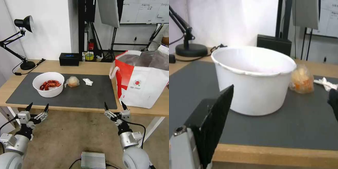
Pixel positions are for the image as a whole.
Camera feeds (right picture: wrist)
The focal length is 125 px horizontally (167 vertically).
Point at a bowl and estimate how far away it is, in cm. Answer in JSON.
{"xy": [253, 79], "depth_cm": 25.8}
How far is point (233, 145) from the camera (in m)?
0.241
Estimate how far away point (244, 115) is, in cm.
30.7
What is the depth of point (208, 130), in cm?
8.4
